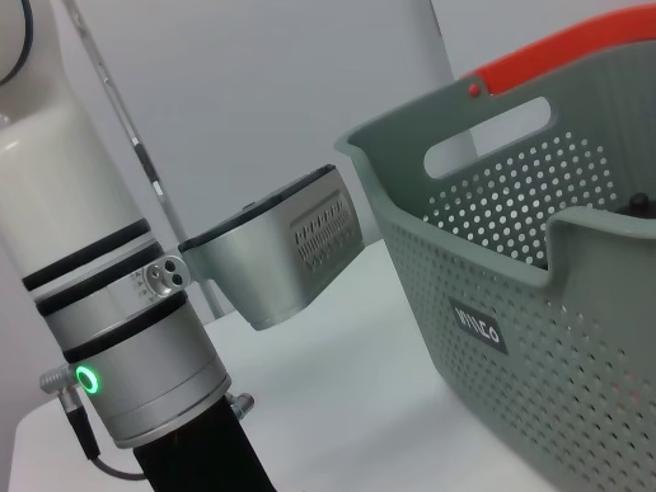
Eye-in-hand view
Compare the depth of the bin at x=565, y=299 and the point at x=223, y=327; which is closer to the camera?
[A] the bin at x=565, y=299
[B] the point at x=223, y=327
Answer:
A
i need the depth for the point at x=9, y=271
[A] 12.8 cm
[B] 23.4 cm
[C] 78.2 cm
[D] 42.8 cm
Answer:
C
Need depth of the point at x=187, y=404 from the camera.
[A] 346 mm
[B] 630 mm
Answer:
A
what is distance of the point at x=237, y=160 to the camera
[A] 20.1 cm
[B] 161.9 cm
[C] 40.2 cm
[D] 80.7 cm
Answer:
D
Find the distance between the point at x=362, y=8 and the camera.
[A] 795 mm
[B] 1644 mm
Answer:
A
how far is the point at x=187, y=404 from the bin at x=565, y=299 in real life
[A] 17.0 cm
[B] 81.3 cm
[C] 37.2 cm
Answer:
A
